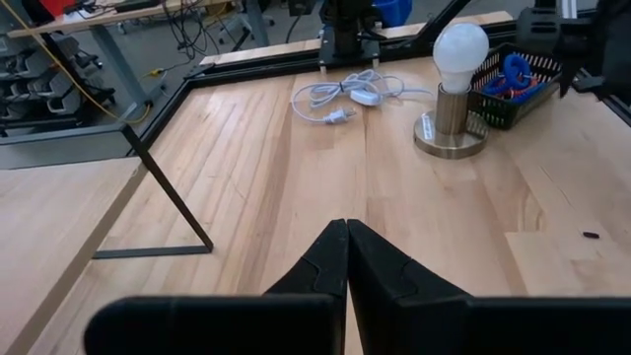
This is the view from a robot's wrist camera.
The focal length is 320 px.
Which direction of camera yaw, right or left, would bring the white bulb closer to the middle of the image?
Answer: Right.
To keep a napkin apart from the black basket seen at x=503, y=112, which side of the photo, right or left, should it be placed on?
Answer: Left.
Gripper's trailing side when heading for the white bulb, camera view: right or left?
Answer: Left.
